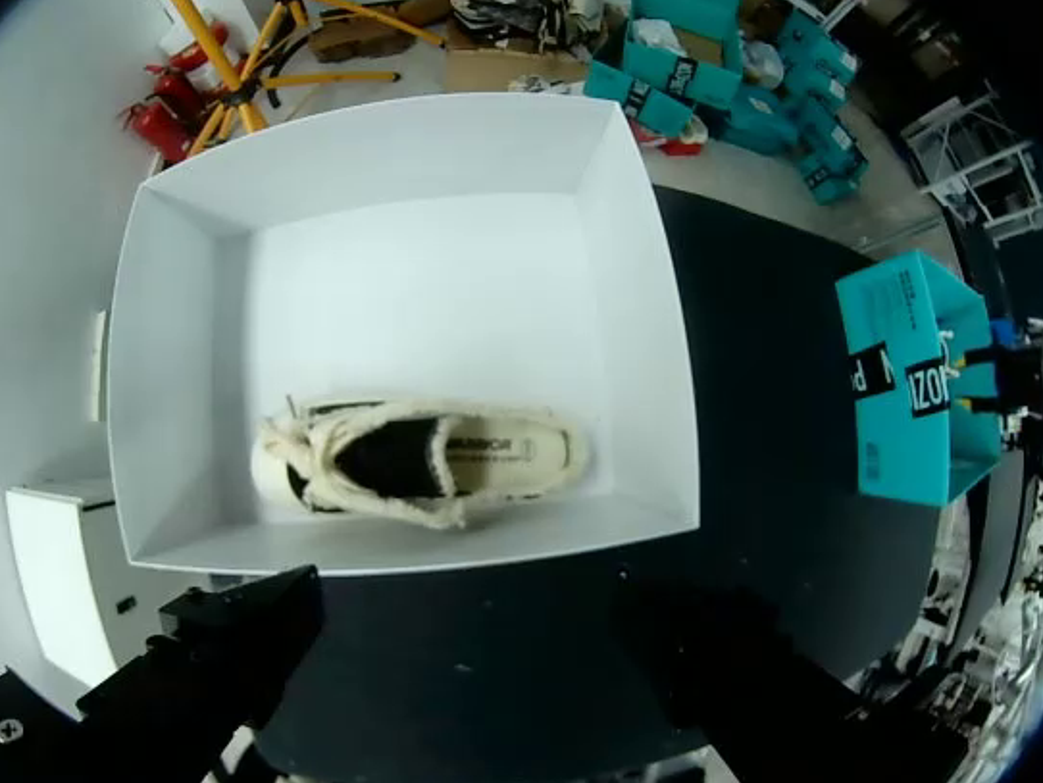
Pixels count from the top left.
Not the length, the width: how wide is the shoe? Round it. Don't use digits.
eight centimetres
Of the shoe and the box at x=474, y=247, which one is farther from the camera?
the box
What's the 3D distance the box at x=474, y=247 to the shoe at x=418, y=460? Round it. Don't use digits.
twenty centimetres
